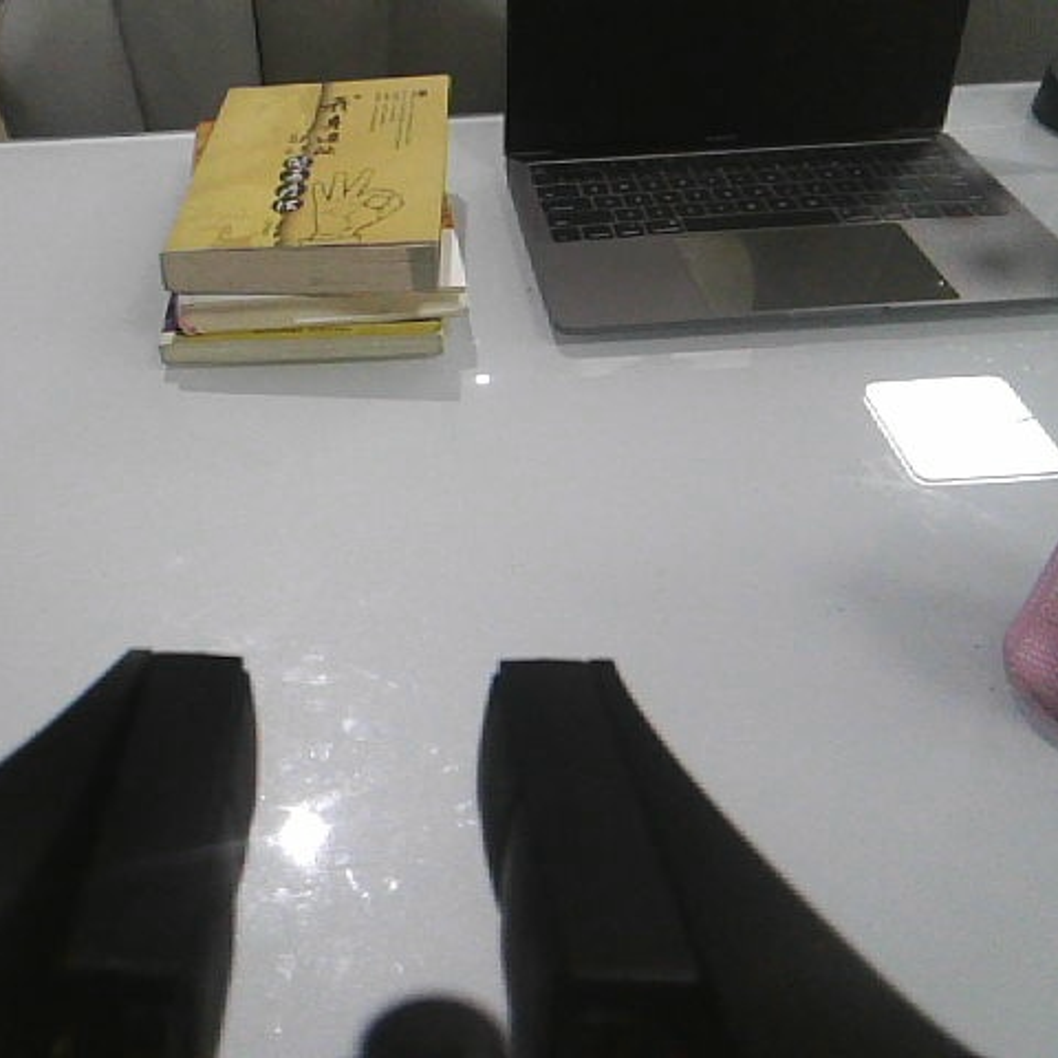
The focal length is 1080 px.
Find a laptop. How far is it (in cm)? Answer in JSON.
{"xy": [739, 164], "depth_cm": 72.0}
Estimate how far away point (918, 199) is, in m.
0.68
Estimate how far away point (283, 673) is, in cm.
43.1
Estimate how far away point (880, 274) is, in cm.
61.3
